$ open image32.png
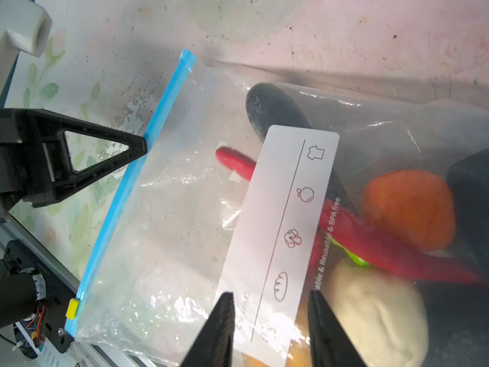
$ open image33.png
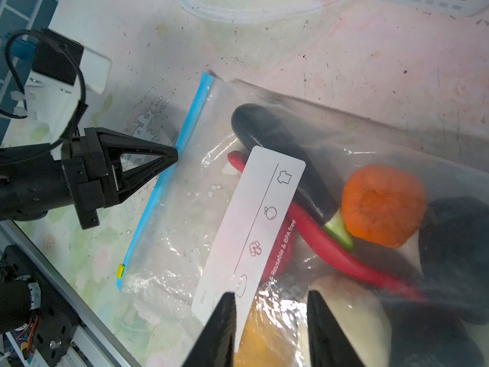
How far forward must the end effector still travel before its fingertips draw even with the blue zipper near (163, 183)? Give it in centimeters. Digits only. 19.3
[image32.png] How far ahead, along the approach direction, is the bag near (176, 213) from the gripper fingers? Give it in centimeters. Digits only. 17.0
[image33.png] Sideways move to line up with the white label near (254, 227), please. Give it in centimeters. left: 0.8
